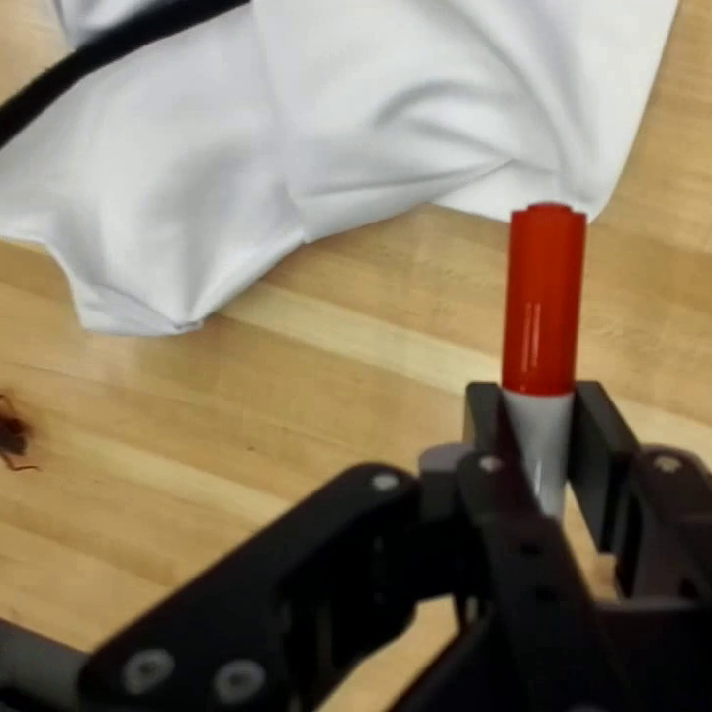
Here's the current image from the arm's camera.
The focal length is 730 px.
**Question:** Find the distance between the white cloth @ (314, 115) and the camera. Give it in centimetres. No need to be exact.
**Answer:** 29cm

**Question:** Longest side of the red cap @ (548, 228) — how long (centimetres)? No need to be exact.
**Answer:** 4cm

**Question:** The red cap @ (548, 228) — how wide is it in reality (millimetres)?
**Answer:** 15mm

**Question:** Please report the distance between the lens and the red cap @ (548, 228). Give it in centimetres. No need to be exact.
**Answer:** 15cm

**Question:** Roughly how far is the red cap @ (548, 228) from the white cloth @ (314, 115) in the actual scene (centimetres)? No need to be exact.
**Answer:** 17cm

